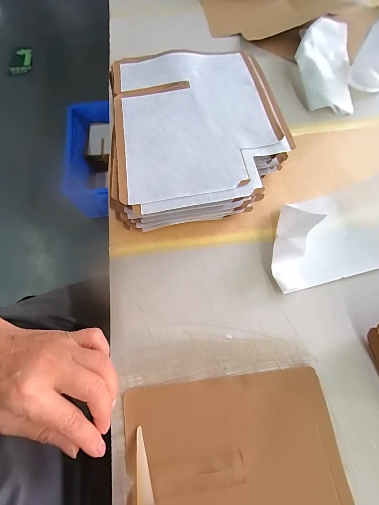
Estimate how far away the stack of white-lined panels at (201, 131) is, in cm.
35.3
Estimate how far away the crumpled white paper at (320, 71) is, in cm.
42.9
